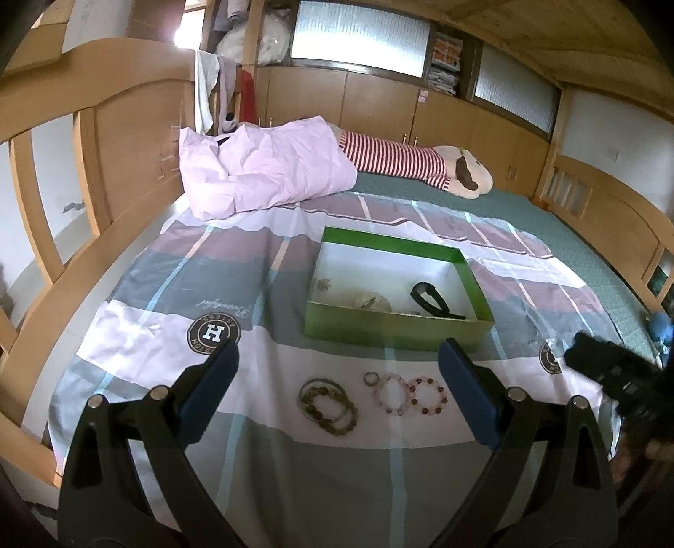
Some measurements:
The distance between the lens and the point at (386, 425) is 0.263 meters.
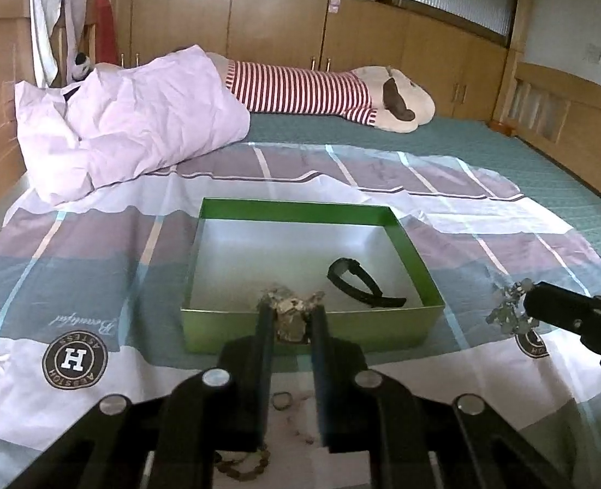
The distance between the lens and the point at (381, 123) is 1.069 meters.
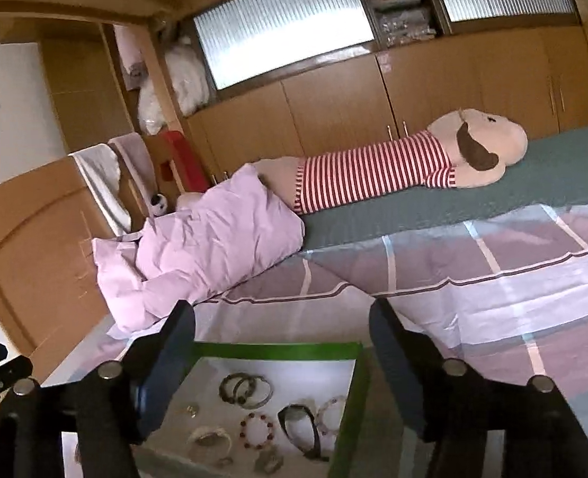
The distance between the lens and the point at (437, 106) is 1.096 meters.
